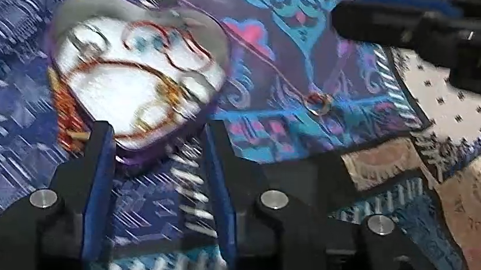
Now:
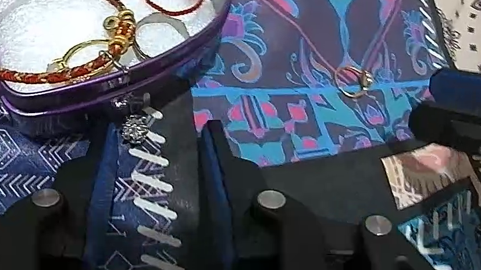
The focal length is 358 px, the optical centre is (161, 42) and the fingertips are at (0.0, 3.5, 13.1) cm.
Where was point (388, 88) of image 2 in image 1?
[346, 106]
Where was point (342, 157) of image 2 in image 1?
[311, 157]
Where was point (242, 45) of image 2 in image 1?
[235, 82]
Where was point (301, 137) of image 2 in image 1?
[282, 144]
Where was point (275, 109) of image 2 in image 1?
[262, 125]
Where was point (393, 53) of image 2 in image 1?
[349, 79]
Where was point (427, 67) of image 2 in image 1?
[379, 87]
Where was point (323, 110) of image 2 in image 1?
[295, 125]
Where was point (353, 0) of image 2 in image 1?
[316, 42]
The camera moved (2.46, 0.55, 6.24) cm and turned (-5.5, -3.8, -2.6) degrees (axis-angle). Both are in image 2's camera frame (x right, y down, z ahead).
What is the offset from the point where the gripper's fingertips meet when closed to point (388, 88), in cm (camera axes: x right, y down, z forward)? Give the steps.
Same point in image 1: (346, 106)
Lens distortion: too large to triangulate
Depth by eye ~ 16.9 cm
Right of the camera ~ 12.6 cm
Down from the camera ~ 2.6 cm
From the fingertips = (right, down, depth) - fingertips = (12.6, 2.6, 16.9) - (0.0, 3.5, 13.1) = (12.6, -0.9, 3.8) cm
Would closing now pinch that exact spot? no
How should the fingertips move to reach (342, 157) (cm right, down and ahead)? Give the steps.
Same point in image 1: (311, 157)
Lens distortion: too large to triangulate
Depth by eye ~ 13.7 cm
Right of the camera ~ 7.9 cm
Down from the camera ~ 5.0 cm
From the fingertips = (right, down, depth) - fingertips = (7.9, 5.0, 13.7) - (0.0, 3.5, 13.1) = (7.9, 1.5, 0.6) cm
Would closing now pinch that exact spot? no
